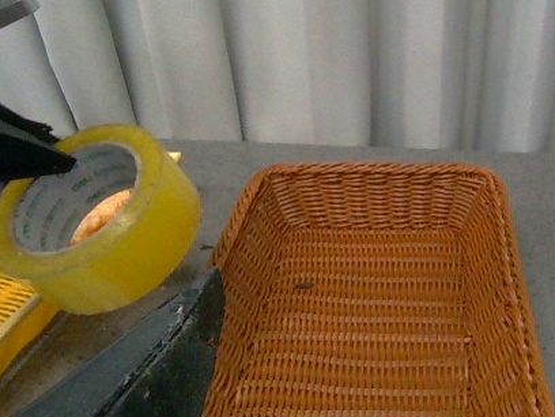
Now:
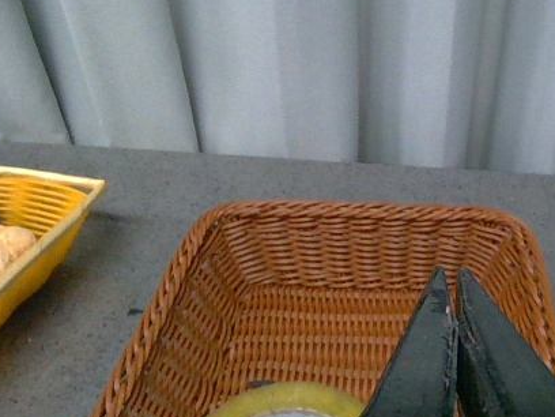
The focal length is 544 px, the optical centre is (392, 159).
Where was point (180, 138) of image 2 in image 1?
[227, 129]
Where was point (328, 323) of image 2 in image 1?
[351, 249]
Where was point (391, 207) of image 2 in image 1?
[395, 165]
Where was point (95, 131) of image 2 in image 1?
[161, 125]
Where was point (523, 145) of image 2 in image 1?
[504, 128]
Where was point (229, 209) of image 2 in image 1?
[276, 168]
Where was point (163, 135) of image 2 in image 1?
[214, 126]
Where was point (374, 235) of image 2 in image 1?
[384, 186]
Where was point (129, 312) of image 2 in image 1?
[202, 248]
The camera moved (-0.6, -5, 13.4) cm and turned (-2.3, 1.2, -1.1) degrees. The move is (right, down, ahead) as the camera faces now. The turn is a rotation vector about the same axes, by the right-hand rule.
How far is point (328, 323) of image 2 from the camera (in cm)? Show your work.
In image 1: (351, 249)
Lens distortion: small
Corrected for the turn = (351, 249) rotated by (2.3, -1.2, 1.1) degrees = (338, 226)
Disparity in y = 226 - 323 = -97 px
Pixels from centre = 226 - 159 = 67 px
Depth = (focal length * move down - pixels from centre * move ahead) / disparity = (544 * (-5) - 67 * 13.4) / (-97) = (-2720 - 897.8) / (-97) = -3617.8 / (-97) = 37.3 cm
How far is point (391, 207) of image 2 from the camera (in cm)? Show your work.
In image 1: (395, 165)
Lens distortion: small
Corrected for the turn = (395, 165) rotated by (2.3, -1.2, 1.1) degrees = (384, 143)
Disparity in y = 143 - 207 = -64 px
Pixels from centre = 143 - 159 = -16 px
Depth = (focal length * move down - pixels from centre * move ahead) / disparity = (544 * (-5) - (-16) * 13.4) / (-64) = (-2720 - (-214.4)) / (-64) = -2505.6 / (-64) = 39.1 cm
